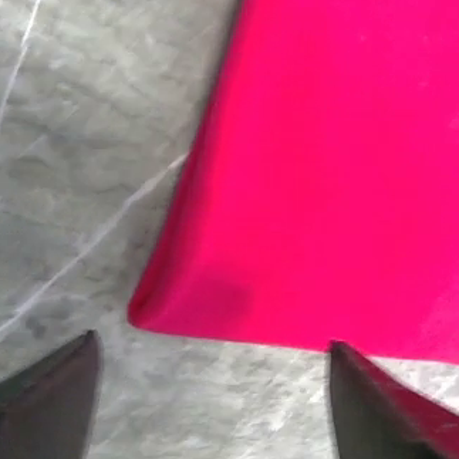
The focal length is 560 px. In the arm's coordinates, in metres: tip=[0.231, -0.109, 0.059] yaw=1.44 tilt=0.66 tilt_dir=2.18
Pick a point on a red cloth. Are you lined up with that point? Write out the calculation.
Red cloth: at (429, 103)
Going straight down, the gripper lands at: (148, 282)
Gap right in the image ≈ 0.109 m
Gap up in the image ≈ 0.052 m
Image right, in the arm's axes = (cos(yaw), sin(yaw)) = (cos(1.44), sin(1.44)) = (0.130, 0.991)
Image up, in the arm's axes = (-sin(yaw), cos(yaw)) = (-0.991, 0.130)
Move = gap right × image right + gap up × image up = 0.109 × (0.130, 0.991) + 0.052 × (-0.991, 0.130) = (-0.037, 0.115) m
New position = tip + move = (0.231, -0.109) + (-0.037, 0.115) = (0.194, 0.006) m
Distance to move = √((-0.037)² + 0.115²) = 0.121 m
Lined up (within 0.02 m)? 0.121 ≥ 0.02, so no
